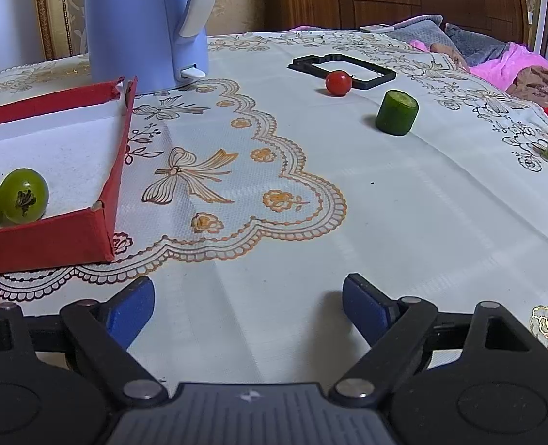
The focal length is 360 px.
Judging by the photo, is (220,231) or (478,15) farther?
(478,15)

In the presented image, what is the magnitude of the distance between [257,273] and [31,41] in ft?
3.146

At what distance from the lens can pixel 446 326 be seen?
0.291 feet

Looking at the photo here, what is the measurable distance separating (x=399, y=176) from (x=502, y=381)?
20.3 centimetres

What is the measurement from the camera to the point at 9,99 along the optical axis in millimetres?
370

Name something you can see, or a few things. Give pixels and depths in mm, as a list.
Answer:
- tray (10, 246): 146 mm

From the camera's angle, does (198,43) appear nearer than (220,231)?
No

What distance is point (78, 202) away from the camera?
208 millimetres

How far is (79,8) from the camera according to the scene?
26.38 inches

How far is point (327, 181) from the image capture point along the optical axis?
0.771 ft

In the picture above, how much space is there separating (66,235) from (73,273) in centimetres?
2.4

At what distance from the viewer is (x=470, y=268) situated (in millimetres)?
177

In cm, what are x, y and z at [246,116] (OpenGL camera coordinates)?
(-2.3, 9.1, -30.5)

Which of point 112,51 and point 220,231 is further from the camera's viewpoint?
point 112,51

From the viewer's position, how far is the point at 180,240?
18.9 cm

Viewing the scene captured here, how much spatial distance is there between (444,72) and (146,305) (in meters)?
0.520

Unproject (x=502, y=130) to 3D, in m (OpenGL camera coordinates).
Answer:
(0.242, 0.092, -0.318)

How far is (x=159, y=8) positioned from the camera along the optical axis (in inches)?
12.14
